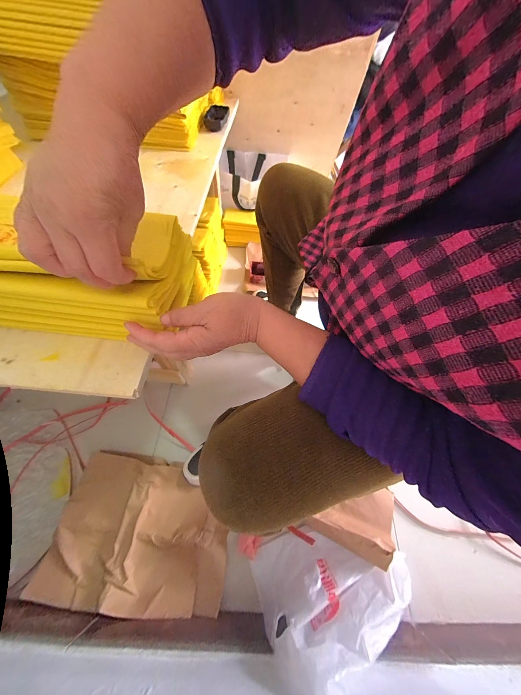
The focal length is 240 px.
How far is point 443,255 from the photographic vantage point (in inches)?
4.67

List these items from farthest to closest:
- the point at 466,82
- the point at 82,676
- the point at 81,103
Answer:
the point at 82,676
the point at 81,103
the point at 466,82

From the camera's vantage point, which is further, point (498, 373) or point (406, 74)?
point (406, 74)

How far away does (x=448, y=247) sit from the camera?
0.117 meters

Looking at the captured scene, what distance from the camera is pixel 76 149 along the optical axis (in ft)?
0.518

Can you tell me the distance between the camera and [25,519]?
1.752ft

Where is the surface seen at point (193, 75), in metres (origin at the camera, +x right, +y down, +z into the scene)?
(-0.054, -0.220, 0.191)

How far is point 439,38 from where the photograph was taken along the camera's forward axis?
122 millimetres

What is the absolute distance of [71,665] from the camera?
1.119 ft

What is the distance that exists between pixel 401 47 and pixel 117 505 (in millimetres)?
783

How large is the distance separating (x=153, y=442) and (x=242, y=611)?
0.404m

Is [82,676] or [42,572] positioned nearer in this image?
[82,676]

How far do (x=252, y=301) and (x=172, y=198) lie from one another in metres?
0.368

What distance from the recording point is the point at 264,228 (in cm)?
54.9

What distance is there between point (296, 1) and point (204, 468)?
38.8 cm

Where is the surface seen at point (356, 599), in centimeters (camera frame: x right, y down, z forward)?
(17.4, 45.8, 42.7)

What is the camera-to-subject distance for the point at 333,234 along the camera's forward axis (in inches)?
8.06

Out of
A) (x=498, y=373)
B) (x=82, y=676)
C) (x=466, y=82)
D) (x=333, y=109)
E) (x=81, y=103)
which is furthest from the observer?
(x=333, y=109)

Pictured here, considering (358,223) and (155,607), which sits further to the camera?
(155,607)

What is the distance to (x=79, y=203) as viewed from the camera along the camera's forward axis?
159 millimetres

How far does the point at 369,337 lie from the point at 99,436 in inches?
27.99

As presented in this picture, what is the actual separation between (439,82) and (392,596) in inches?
26.95

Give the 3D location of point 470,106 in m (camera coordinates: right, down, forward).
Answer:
(0.110, -0.127, 0.124)
